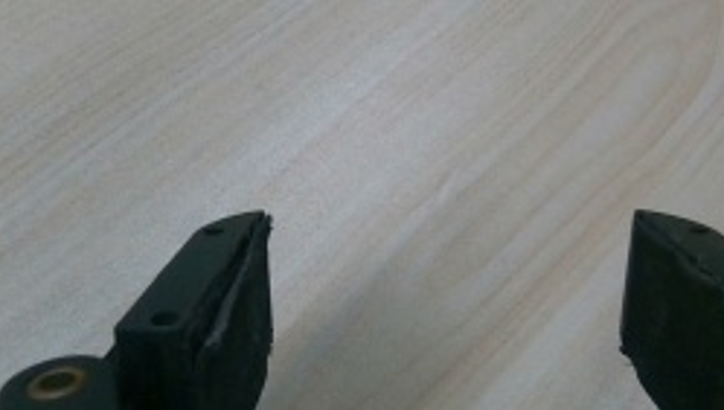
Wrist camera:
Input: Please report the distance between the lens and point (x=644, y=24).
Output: Approximately 174 mm.
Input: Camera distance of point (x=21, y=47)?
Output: Approximately 152 mm.
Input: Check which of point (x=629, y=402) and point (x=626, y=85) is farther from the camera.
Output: Point (x=626, y=85).
